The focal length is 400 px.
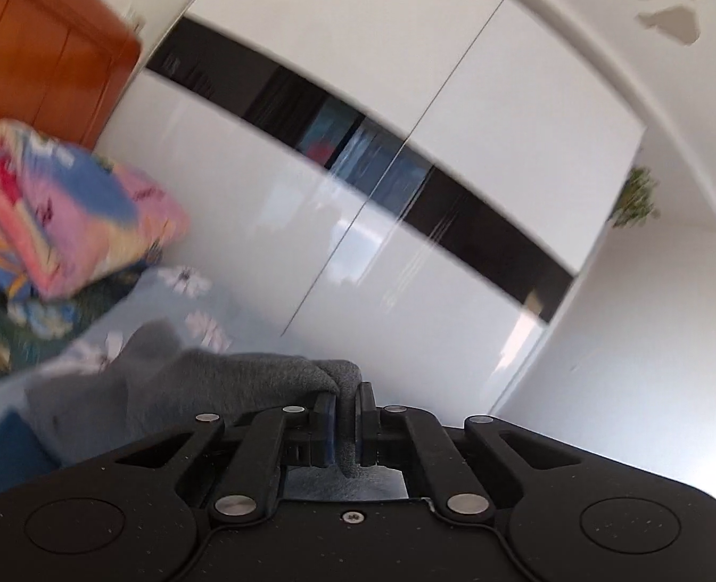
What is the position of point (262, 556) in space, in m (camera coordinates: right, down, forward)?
(-0.014, 0.039, 0.047)

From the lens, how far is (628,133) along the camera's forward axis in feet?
5.208

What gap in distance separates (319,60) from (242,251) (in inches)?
31.18

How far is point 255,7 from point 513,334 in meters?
1.789

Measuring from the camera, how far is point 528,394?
3084 mm

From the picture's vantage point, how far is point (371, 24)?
132.9cm

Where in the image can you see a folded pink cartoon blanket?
[56,209]

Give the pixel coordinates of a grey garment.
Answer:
(221, 379)

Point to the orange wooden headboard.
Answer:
(13,55)

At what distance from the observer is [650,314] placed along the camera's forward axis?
2.271m

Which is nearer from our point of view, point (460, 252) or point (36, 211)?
point (36, 211)

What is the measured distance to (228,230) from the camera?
141.1 centimetres

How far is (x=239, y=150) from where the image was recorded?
135.9 centimetres

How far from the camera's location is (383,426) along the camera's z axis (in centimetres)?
10.6

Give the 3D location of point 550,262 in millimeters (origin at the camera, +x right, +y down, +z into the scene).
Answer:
(876, -129, 1658)

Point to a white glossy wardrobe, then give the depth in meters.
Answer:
[402, 71], 1.389 meters

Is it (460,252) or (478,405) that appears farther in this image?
(478,405)

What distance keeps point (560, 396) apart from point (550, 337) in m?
0.635

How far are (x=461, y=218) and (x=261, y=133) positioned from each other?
2.786 ft

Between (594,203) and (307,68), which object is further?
(594,203)

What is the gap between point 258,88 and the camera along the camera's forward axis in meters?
1.324
